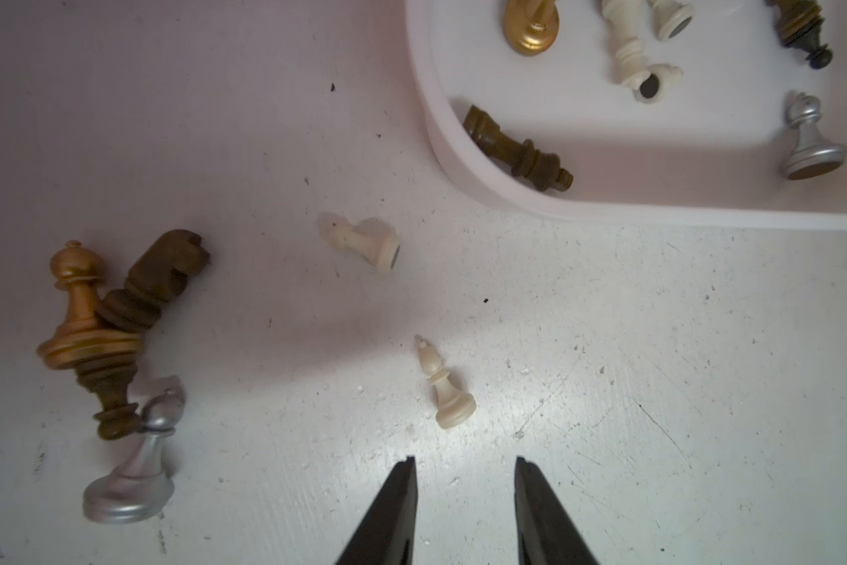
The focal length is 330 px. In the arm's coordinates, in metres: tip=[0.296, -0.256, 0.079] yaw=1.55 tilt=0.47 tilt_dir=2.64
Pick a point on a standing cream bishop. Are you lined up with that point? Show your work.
Standing cream bishop: pixel (447, 383)
Going straight down, the gripper lands at: (431, 398)
Offset right in the image: about 0.007 m
Offset up in the image: about 0.007 m
Image right, in the arm's axes = (cos(yaw), sin(yaw)) = (cos(1.55), sin(1.55)) = (0.021, 1.000)
Image up, in the arm's axes = (-sin(yaw), cos(yaw)) = (-1.000, 0.021)
Move = offset right * image right + offset up * image up = 0.007 * (0.021, 1.000) + 0.007 * (-1.000, 0.021) = (-0.007, 0.007) m
Target = tip + move = (0.296, -0.256) + (-0.007, 0.007) = (0.289, -0.249) m
Length of the move = sqrt((-0.007)^2 + 0.007^2) = 0.010 m
Lined up (within 0.02 m)? 0.010 < 0.02, so yes
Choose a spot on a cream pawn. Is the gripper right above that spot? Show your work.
Cream pawn: pixel (362, 242)
Going straight down, the gripper lands at: (431, 398)
Offset right in the image: about -0.029 m
Offset up in the image: about 0.067 m
Image right, in the arm's axes = (cos(yaw), sin(yaw)) = (cos(1.55), sin(1.55)) = (0.021, 1.000)
Image up, in the arm's axes = (-sin(yaw), cos(yaw)) = (-1.000, 0.021)
Move = offset right * image right + offset up * image up = -0.029 * (0.021, 1.000) + 0.067 * (-1.000, 0.021) = (-0.068, -0.028) m
Target = tip + move = (0.296, -0.256) + (-0.068, -0.028) = (0.228, -0.284) m
Length of the move = sqrt((-0.068)^2 + (-0.028)^2) = 0.074 m
Lined up (within 0.02 m)? 0.074 >= 0.02, so no
